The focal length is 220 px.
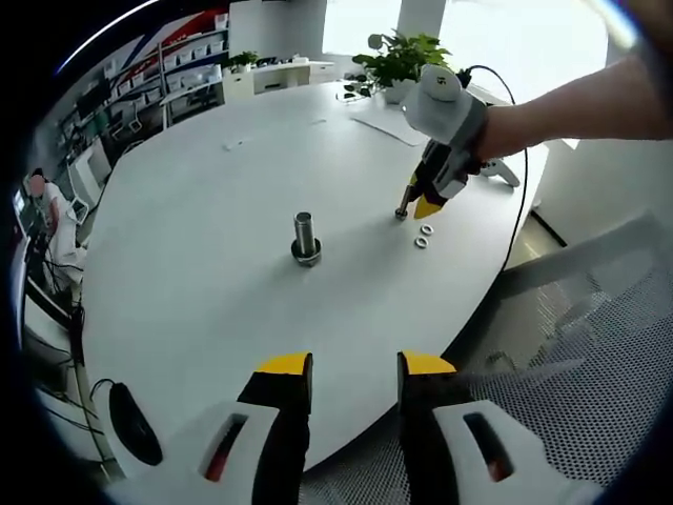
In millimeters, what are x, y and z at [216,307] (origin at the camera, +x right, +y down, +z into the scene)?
(-158, 60, 220)

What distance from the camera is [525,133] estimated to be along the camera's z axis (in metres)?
0.149

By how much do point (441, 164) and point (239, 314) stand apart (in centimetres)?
30.8

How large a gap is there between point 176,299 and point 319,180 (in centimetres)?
29.6

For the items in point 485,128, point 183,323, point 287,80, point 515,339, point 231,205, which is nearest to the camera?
point 485,128

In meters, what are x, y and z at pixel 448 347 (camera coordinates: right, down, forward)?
(0.109, 0.103, 0.219)

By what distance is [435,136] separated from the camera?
18.6cm

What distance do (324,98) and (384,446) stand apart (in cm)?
102.1

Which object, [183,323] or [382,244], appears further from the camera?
[382,244]

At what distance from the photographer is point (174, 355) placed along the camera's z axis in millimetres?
176

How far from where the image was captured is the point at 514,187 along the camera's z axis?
1.529 ft

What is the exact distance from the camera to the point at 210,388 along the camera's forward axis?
0.165 meters

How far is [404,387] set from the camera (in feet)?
0.250

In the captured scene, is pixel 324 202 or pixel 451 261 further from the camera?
pixel 324 202

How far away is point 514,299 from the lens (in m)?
0.266

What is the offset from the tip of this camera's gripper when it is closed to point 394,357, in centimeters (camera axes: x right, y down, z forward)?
(4.7, 5.3, 8.5)

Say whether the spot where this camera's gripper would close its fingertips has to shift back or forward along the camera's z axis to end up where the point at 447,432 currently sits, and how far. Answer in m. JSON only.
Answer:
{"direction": "back", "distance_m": 0.079}

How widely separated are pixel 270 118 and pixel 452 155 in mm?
603

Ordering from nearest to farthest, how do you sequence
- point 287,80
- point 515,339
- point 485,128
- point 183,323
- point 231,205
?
point 485,128
point 183,323
point 515,339
point 231,205
point 287,80

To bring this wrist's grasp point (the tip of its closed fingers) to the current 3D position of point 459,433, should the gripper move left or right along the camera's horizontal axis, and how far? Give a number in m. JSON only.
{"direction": "right", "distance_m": 0.034}

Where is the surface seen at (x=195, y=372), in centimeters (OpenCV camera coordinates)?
(-16.9, 12.6, 17.1)

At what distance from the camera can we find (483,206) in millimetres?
381

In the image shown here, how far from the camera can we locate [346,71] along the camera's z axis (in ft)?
8.600

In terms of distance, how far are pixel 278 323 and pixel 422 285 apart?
0.174 meters

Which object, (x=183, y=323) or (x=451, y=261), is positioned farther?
(x=451, y=261)

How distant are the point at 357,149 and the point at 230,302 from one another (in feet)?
1.304

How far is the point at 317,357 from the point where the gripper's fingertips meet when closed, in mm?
99
